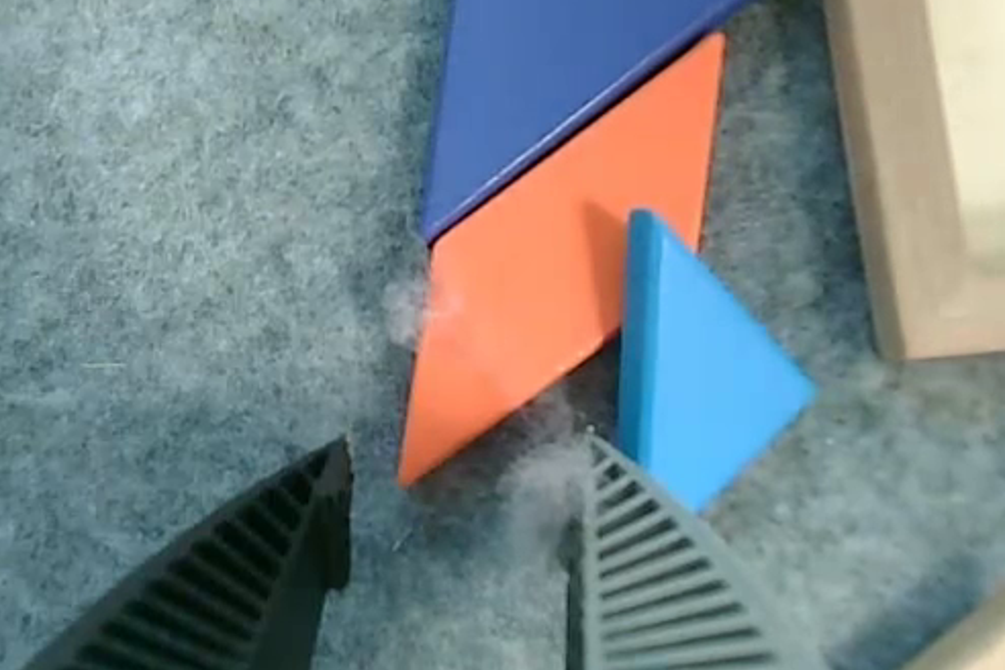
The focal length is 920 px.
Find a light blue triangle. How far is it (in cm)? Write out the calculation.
Location: (699, 376)
Opposite edges: (617, 410), (734, 299)
Size in the image = sqrt((734 - 617)**2 + (410 - 299)**2) = 161 px
Actual size ~ 2.0 cm
Depth = focal length * actual size / size in the image = 920 * 2.0 / 161 = 11.4 cm
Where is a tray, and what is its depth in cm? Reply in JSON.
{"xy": [916, 80], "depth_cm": 11.9}
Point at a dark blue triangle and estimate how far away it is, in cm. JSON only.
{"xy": [579, 29], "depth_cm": 12.7}
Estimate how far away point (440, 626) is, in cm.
13.2
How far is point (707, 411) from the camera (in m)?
0.116
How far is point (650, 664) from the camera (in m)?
0.081
